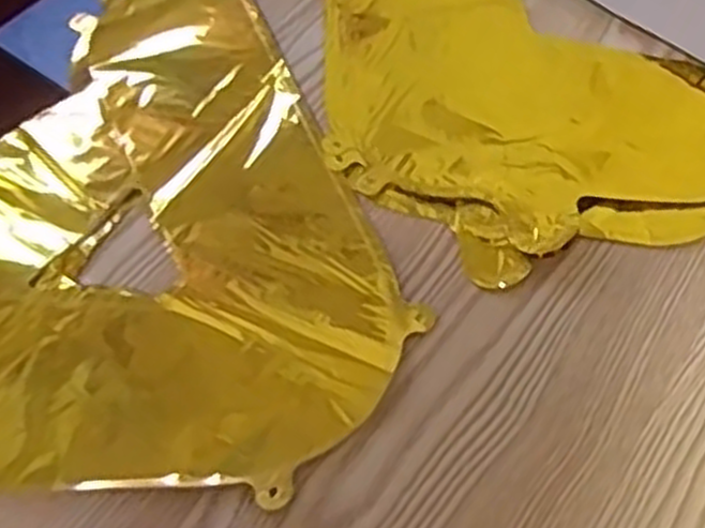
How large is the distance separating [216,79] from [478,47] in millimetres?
169

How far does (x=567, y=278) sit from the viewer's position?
1.476ft

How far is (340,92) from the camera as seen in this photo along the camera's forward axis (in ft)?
1.779

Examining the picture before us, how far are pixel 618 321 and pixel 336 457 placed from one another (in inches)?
6.13

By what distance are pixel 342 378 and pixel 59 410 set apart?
0.450ft

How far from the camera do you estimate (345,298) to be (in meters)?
0.469

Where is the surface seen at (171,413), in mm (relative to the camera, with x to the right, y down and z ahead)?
(-83, 70, 454)

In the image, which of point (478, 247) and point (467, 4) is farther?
point (467, 4)

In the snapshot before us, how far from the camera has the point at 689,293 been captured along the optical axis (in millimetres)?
434

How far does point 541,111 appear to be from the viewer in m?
0.506

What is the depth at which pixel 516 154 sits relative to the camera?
19.36 inches

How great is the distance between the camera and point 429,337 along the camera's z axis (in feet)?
1.477

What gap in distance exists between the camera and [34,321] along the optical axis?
492mm

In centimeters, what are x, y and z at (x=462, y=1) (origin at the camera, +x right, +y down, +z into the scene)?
(7.5, -18.3, 56.8)

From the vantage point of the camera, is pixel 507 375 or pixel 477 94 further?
pixel 477 94

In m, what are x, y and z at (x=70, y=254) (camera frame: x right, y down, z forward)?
(-0.148, -0.009, 0.508)

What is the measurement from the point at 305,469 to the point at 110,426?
101 mm

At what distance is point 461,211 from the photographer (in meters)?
0.479

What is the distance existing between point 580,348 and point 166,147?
275 mm

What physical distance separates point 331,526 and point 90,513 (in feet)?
0.366

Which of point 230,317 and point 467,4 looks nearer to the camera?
point 230,317
